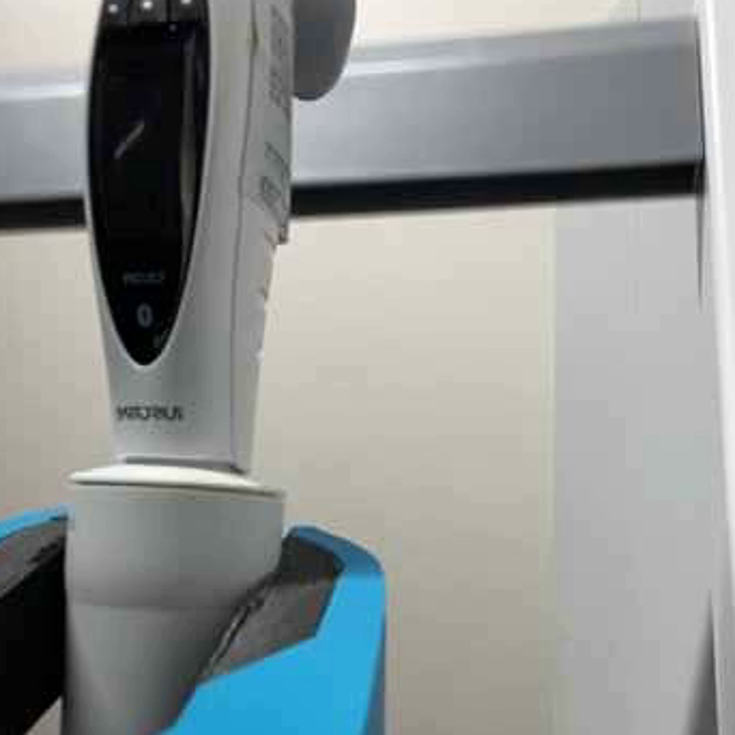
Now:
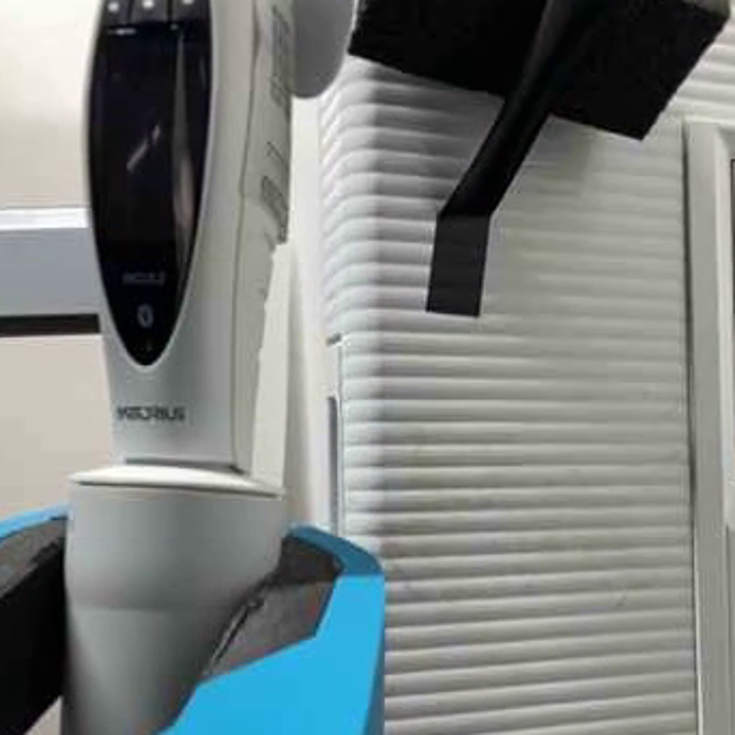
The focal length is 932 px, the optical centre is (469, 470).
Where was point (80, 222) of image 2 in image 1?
[546, 51]
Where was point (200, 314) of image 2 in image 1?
moved
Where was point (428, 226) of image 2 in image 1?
out of view
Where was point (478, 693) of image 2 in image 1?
out of view
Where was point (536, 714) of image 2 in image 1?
out of view
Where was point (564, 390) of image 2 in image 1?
out of view
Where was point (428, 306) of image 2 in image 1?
out of view
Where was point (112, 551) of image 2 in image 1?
moved
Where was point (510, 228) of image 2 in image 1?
out of view
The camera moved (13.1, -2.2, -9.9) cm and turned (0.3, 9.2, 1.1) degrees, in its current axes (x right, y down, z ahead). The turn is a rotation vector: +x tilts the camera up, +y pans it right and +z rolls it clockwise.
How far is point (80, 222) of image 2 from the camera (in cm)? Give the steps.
In image 1: (546, 51)
Lens distortion: small
Corrected for the turn = (546, 51) rotated by (-0.3, -9.2, -1.1) degrees = (388, 57)
Parallax in x = 388 − 80 = 308 px
Pixels from centre = 388 − 469 = -81 px
Depth = (focal length × move right − pixels from centre × move ahead) / parallax = (932 × 13.1 − (-81) × (-9.9)) / 308 = (12209.2 − 801.9) / 308 = 11407.3 / 308 = 37.0 cm
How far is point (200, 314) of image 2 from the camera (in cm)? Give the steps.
In image 1: it moved, so can't triangulate
Estimated depth ≈ 11.2 cm
